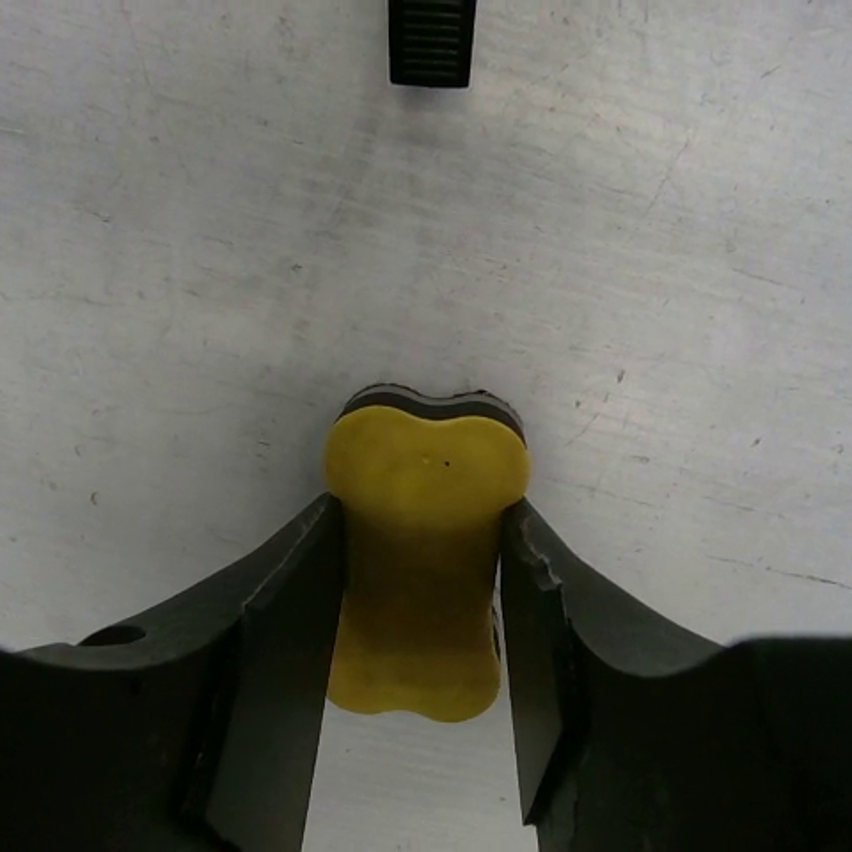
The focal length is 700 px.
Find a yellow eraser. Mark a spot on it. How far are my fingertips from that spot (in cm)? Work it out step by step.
Where the fingertips would meet: at (423, 514), depth ≈ 14.9 cm
Yellow eraser: at (426, 471), depth ≈ 13.3 cm
Forward = object depth - fingertip depth = 13.3 - 14.9 = -1.6 cm
Right of the fingertips ≈ 0.1 cm
Down from the fingertips ≈ -1.0 cm
Straight-line distance = sqrt(forward^2 + right^2 + down^2) = sqrt((-1.6)^2 + 0.1^2 + (-1.0)^2) = 1.9 cm
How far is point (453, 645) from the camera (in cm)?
14.7
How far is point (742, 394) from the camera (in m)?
0.150
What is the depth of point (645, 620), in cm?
8.5
